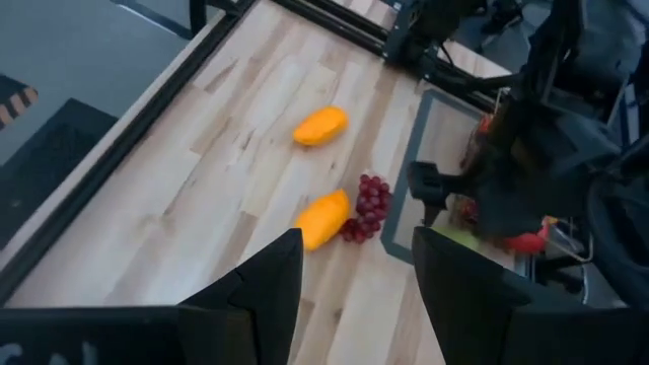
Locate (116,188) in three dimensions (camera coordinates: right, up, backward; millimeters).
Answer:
(-311, -3, -479)

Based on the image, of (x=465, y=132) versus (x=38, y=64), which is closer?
(x=465, y=132)

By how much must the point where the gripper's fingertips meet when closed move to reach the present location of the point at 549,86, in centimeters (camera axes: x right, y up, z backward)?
(17.9, 10.4, -16.8)

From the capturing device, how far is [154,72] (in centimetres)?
151.1

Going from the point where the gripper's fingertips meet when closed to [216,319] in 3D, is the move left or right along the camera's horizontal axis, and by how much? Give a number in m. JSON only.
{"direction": "left", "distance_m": 0.025}

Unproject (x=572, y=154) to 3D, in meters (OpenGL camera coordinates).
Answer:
(0.196, 0.025, -0.260)

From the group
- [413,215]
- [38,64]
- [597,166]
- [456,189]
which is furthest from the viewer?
[38,64]

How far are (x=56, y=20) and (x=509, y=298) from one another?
6.746 feet

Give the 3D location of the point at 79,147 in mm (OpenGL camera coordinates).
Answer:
(-567, 88, -743)

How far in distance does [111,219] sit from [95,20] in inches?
61.99

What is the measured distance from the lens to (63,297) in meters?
0.41

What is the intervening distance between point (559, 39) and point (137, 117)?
552 millimetres

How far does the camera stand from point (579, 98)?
0.29 metres

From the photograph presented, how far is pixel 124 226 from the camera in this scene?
18.16 inches

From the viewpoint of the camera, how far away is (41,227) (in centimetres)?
42.0

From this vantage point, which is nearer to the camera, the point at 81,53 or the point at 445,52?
the point at 445,52

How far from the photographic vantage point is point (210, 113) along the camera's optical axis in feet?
1.88

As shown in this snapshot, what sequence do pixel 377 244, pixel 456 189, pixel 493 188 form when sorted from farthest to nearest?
pixel 377 244 → pixel 456 189 → pixel 493 188

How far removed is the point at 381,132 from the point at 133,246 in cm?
47.5

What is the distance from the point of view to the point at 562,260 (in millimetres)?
589

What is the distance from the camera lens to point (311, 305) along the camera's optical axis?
1.605 feet

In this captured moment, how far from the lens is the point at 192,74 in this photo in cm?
59.0

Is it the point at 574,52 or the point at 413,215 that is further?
the point at 413,215

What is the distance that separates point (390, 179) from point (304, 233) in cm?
22.0

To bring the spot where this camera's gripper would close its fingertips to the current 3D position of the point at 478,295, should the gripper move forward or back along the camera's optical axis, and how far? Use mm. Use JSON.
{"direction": "back", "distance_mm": 42}

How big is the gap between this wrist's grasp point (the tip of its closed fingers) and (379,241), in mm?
467
